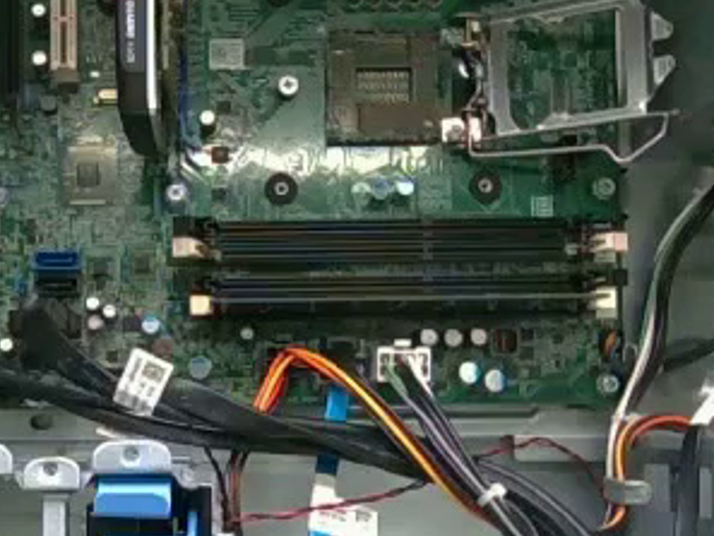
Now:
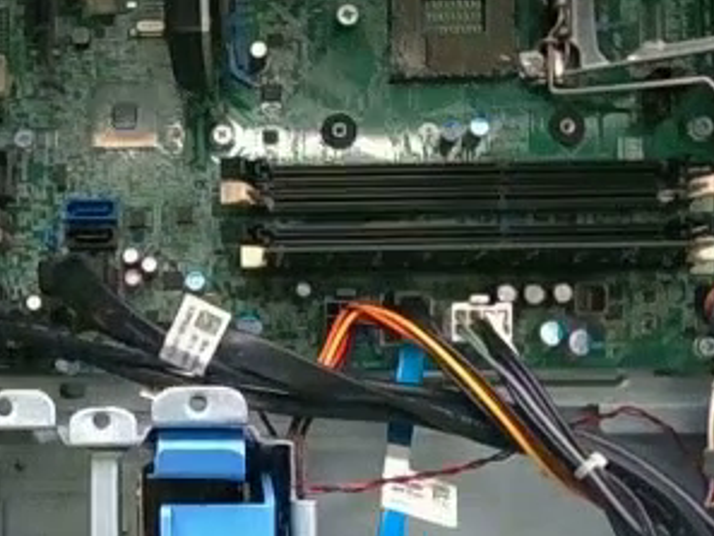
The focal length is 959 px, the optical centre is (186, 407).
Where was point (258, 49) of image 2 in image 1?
[207, 117]
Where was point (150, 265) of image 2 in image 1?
[110, 311]
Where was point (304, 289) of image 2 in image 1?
[247, 333]
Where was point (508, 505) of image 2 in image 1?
[433, 525]
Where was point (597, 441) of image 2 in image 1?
[499, 472]
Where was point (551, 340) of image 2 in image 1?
[469, 378]
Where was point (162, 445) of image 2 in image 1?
[101, 489]
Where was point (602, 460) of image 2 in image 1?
[501, 489]
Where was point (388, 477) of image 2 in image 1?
[315, 504]
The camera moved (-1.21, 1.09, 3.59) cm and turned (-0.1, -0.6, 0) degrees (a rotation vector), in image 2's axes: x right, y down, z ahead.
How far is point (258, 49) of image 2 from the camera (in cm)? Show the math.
In image 1: (207, 117)
Lens distortion: small
Without the rotation = (207, 117) rotated by (0.1, 0.6, 0) degrees = (217, 115)
Shift in y = 115 − 49 = 66 px
Pixels from centre = 115 − 407 = -292 px
Depth = (focal length × move down − pixels from centre × move ahead) / shift = (959 × 1.09 − (-292) × 3.59) / 66 = (1045.31 − (-1048.28)) / 66 = 2093.59 / 66 = 31.7 cm
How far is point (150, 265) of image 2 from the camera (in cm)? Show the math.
In image 1: (110, 311)
Lens distortion: small
Without the rotation = (110, 311) rotated by (0.1, 0.6, 0) degrees = (120, 309)
Shift in y = 309 − 265 = 44 px
Pixels from centre = 309 − 407 = -98 px
Depth = (focal length × move down − pixels from centre × move ahead) / shift = (959 × 1.09 − (-98) × 3.59) / 44 = (1045.31 − (-351.82)) / 44 = 1397.13 / 44 = 31.8 cm
